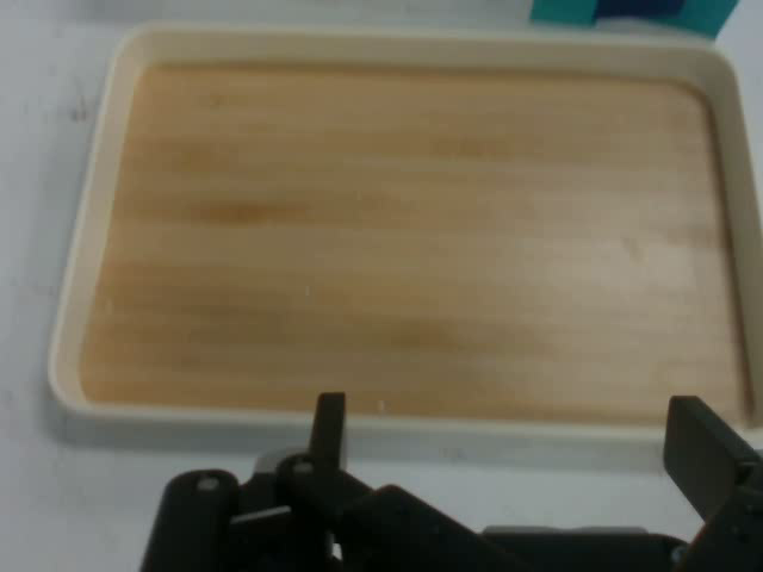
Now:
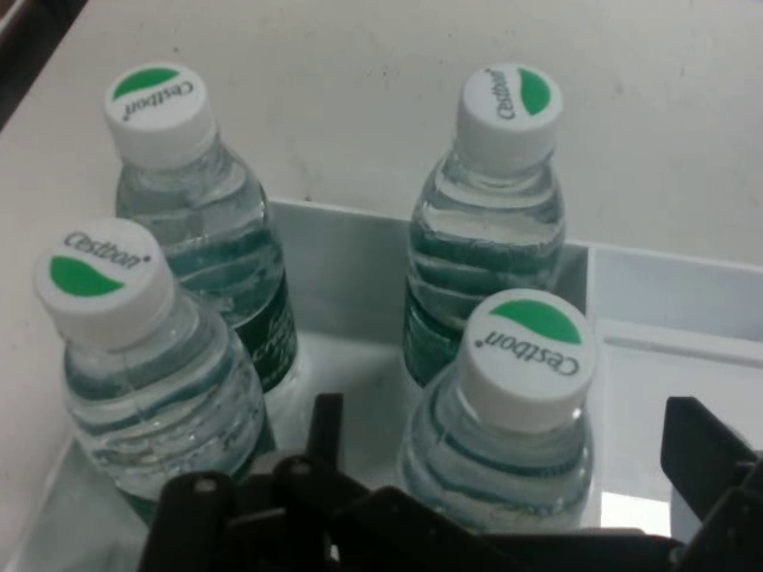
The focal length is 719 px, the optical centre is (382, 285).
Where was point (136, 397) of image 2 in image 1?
out of view
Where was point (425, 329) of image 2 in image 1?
out of view
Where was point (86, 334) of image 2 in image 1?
out of view
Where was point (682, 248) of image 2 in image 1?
out of view
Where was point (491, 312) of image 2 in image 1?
out of view
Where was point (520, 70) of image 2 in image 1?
out of view
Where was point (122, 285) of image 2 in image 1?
out of view
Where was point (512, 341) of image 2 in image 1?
out of view
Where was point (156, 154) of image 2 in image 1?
out of view
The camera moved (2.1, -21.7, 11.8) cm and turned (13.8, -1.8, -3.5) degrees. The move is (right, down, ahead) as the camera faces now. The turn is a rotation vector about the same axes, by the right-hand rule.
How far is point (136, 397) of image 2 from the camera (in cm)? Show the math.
Match in image 1: out of view, so can't triangulate
Depth ~ 20.4 cm
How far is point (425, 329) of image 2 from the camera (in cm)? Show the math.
Match in image 1: out of view, so can't triangulate
Depth ~ 29.3 cm
